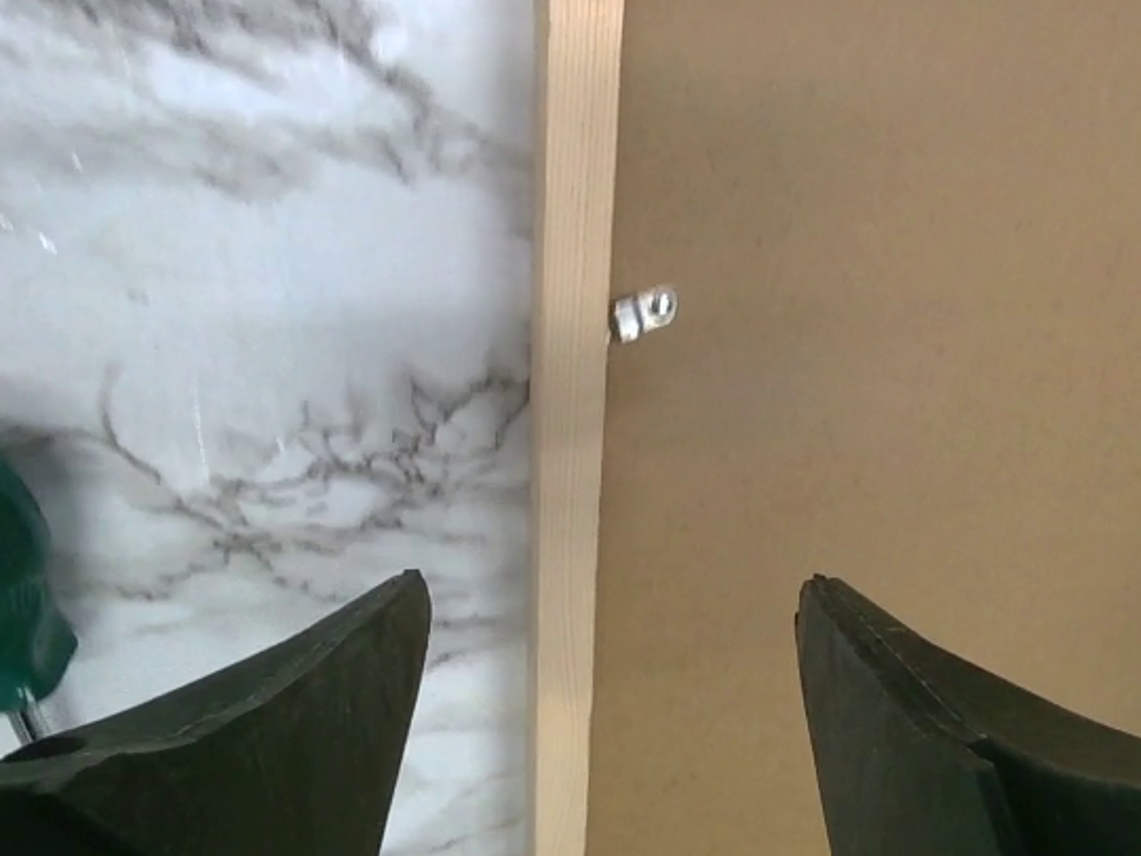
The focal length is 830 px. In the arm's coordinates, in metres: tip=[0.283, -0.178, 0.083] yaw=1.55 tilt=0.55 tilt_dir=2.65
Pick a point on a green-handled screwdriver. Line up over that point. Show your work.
Green-handled screwdriver: at (22, 633)
Where the gripper would land: (560, 479)
Offset right in the image ≈ -0.118 m
Offset up in the image ≈ -0.017 m
Image right, in the arm's axes = (cos(yaw), sin(yaw)) = (cos(1.55), sin(1.55)) = (0.021, 1.000)
Image up, in the arm's axes = (-sin(yaw), cos(yaw)) = (-1.000, 0.021)
Move = offset right · image right + offset up · image up = -0.118 · (0.021, 1.000) + (-0.017) · (-1.000, 0.021) = (0.015, -0.118) m
New position = tip + move = (0.283, -0.178) + (0.015, -0.118) = (0.298, -0.296) m
Distance to move = √(0.015² + (-0.118)²) = 0.119 m
Lined up already (within 0.02 m)? 0.119 ≥ 0.02, so no
